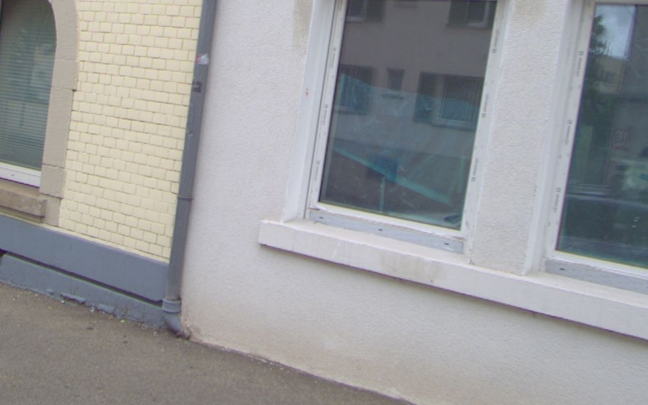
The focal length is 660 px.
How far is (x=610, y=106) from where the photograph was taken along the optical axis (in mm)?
3683

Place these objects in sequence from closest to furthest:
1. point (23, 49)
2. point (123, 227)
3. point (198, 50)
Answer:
point (198, 50)
point (123, 227)
point (23, 49)

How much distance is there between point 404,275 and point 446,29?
4.71 ft

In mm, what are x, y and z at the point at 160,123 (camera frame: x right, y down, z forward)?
(-1206, -561, 4759)

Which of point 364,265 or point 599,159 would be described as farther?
point 364,265

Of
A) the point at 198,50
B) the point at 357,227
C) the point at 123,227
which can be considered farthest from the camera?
the point at 123,227

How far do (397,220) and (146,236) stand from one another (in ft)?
6.15

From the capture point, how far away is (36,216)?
523 cm

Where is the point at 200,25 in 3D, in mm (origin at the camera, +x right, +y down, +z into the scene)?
(-876, -1216, 4597)

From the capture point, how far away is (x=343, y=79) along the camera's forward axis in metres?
4.35

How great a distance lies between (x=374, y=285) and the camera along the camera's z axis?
13.2 ft

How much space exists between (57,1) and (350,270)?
326 centimetres

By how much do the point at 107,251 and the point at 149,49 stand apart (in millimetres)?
1517

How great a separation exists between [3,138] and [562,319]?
5.05 meters

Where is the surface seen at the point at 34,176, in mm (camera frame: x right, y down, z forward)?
(-2588, -219, 5670)

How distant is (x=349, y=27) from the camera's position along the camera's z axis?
14.0ft

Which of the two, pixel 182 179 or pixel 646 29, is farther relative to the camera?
pixel 182 179

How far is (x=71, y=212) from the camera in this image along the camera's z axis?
5.16 metres

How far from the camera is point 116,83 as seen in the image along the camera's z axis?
16.2ft

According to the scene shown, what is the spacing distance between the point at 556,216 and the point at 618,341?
2.26 ft

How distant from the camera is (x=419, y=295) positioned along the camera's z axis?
3897 mm

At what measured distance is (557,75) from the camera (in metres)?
3.61

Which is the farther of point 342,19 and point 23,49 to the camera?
point 23,49
